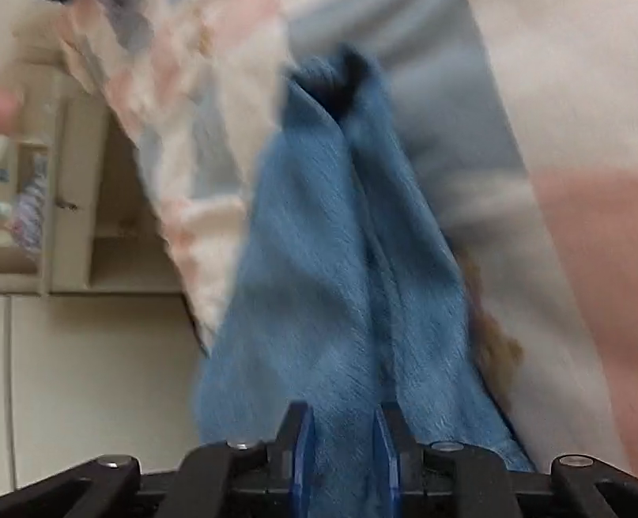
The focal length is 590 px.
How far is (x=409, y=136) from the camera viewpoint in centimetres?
27.1

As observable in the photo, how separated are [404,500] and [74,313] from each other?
1.731m

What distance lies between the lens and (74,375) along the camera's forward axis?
148.7cm

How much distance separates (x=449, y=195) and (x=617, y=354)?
10.2 cm

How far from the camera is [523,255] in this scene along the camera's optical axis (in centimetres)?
20.6

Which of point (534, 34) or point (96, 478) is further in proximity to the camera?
point (534, 34)

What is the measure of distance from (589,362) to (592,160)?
6.8 cm

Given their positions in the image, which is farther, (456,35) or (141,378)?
(141,378)

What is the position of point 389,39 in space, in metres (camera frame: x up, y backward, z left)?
(0.115, -0.293, -0.036)

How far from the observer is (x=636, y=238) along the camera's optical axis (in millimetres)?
166

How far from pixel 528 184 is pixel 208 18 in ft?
1.543

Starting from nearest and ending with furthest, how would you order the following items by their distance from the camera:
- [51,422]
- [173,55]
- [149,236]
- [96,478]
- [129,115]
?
[96,478] < [173,55] < [129,115] < [51,422] < [149,236]

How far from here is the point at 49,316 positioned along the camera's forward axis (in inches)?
63.35

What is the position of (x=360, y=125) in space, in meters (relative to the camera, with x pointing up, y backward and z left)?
(0.051, -0.220, -0.015)

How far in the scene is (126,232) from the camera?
1.708 metres

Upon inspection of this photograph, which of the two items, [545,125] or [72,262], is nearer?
[545,125]

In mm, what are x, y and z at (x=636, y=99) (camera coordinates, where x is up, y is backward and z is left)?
(54, -168, -103)

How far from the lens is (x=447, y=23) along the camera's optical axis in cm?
25.4

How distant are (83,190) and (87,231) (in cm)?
11.7

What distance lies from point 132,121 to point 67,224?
24.69 inches

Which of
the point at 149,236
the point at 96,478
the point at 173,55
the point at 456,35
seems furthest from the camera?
the point at 149,236

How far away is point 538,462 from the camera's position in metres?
0.188

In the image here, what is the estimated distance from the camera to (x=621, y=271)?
171 mm
